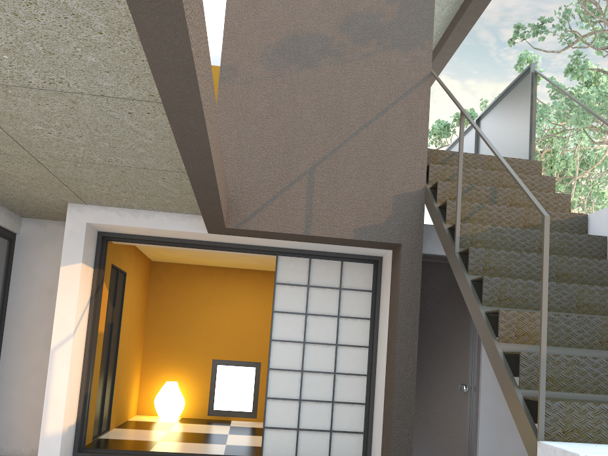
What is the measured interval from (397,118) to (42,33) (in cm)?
322

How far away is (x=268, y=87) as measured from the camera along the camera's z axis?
4.84 meters

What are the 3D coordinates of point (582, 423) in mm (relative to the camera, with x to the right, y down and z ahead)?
(1282, 897, 2562)

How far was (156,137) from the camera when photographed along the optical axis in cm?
313

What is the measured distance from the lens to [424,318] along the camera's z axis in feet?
16.4

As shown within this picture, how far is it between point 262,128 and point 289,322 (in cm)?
173

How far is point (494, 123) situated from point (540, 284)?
11.3ft

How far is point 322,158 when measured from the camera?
4762 mm

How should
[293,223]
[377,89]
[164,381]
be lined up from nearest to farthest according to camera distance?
[293,223]
[377,89]
[164,381]

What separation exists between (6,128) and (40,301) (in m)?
2.68

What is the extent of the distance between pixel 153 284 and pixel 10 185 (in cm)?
362

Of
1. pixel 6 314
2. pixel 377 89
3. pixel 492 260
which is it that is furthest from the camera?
pixel 6 314

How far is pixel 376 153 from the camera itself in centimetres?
482

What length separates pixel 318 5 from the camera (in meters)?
5.03

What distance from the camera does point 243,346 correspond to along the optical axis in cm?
778

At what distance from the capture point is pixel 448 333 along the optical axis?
499cm

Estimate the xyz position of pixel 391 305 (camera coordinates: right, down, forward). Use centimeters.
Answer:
(74, 65, 481)

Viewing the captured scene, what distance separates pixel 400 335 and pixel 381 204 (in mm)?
1075

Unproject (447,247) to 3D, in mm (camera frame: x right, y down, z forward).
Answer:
(1016, 141, 4072)

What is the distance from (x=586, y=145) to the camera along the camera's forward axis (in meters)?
11.0

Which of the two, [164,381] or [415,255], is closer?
[415,255]

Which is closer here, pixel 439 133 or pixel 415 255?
pixel 415 255
